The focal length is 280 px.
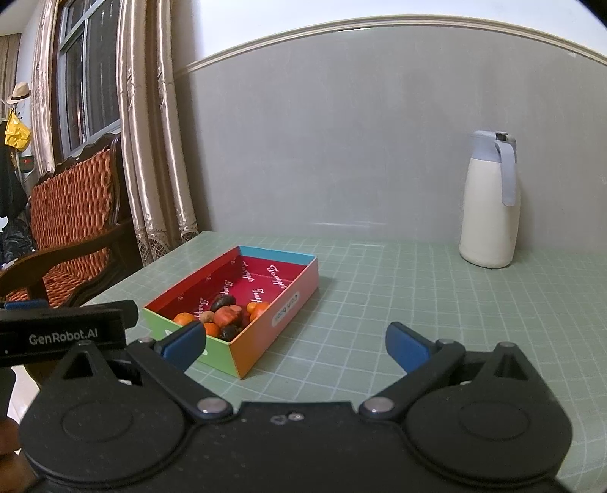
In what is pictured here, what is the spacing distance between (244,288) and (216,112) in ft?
1.806

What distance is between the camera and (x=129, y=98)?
633mm

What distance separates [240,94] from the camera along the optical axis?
67.4 centimetres

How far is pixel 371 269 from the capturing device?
0.523m

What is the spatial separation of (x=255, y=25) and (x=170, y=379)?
85.5 centimetres

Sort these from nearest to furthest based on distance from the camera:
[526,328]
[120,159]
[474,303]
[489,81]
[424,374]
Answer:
1. [424,374]
2. [526,328]
3. [474,303]
4. [489,81]
5. [120,159]

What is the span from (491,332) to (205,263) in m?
0.570

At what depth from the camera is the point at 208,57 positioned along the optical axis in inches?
25.67

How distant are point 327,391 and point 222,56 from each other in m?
0.846

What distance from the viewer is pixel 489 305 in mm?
367

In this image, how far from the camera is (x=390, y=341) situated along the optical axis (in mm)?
123

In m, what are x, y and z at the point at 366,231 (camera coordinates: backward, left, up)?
(-0.689, -0.171, 0.065)

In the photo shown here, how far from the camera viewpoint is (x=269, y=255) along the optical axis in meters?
0.504

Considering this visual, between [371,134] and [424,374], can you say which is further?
[371,134]

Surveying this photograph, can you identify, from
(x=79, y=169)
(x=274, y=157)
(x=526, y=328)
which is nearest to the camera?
(x=526, y=328)

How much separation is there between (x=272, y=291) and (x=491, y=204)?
0.427 meters

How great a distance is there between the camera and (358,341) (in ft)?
1.135

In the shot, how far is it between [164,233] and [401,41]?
840 millimetres

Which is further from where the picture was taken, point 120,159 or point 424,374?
point 120,159

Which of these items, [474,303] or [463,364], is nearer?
[463,364]

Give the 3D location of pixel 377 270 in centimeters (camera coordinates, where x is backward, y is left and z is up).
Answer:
(-51.7, -14.9, -2.3)

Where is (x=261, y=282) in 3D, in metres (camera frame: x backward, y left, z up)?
(-0.507, 0.065, -0.044)

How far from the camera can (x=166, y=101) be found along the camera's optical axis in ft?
2.195
